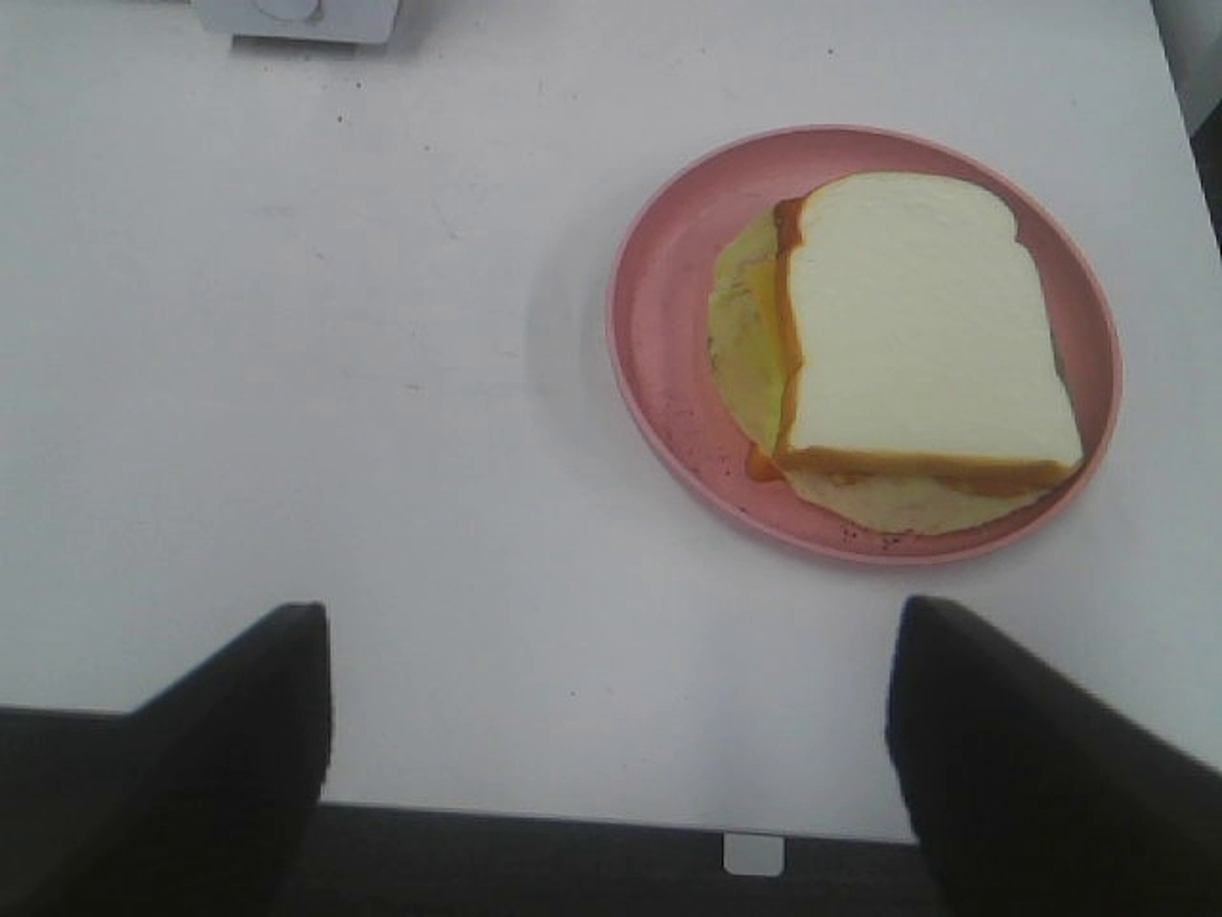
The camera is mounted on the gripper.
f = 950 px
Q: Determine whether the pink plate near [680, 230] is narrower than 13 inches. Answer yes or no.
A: yes
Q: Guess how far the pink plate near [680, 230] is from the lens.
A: approximately 43.2 centimetres
